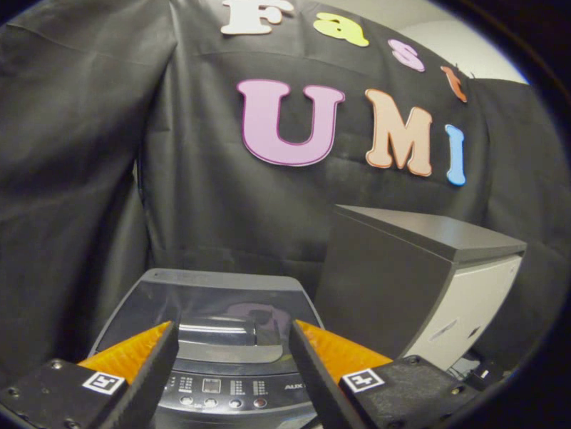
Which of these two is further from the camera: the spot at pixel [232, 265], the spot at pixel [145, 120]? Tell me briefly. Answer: It would be the spot at pixel [232, 265].
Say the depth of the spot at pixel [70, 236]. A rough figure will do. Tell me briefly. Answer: About 11 inches from the camera.
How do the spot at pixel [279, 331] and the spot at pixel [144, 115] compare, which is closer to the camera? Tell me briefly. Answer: The spot at pixel [279, 331] is closest.
